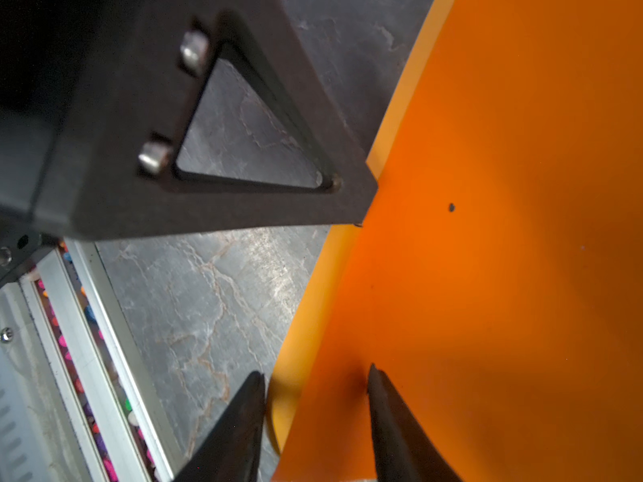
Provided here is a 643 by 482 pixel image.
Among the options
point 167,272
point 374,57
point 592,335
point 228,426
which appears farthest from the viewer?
point 167,272

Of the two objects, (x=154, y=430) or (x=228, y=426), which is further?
(x=154, y=430)

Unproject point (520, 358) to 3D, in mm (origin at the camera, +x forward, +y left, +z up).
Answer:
(109, -77, -43)

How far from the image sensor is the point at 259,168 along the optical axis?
0.462 ft

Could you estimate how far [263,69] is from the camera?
0.202 feet

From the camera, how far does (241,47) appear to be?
0.060m

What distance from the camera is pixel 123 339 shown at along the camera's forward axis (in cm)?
16.4

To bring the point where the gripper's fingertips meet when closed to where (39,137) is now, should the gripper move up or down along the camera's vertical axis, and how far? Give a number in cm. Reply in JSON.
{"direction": "up", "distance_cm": 6.2}

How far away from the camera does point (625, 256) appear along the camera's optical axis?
10.2 cm

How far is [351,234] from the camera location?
8.9 cm

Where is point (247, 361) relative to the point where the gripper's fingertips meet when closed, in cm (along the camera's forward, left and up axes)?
(4.7, 3.5, -1.1)

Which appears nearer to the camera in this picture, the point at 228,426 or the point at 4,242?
the point at 228,426

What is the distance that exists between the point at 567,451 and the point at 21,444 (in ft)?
0.999

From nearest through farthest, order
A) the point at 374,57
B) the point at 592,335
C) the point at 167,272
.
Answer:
1. the point at 592,335
2. the point at 374,57
3. the point at 167,272

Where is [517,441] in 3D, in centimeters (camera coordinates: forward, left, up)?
(10.9, -7.6, -7.3)

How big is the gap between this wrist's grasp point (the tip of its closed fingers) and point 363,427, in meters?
0.023

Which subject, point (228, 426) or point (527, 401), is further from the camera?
point (527, 401)

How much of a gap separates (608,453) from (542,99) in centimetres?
12.8

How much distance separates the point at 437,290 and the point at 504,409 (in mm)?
50

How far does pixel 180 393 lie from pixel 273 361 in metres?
0.061

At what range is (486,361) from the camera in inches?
4.35

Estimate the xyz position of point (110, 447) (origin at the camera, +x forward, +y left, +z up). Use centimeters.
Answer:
(16.6, 13.0, -11.8)

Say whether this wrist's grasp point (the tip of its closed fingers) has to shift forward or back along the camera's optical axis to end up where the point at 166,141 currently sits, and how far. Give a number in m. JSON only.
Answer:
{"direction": "back", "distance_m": 0.046}

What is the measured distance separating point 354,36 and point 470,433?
17.1cm

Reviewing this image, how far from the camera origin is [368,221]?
0.100m

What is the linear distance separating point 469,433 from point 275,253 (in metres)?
0.109

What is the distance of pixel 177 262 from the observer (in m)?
0.152
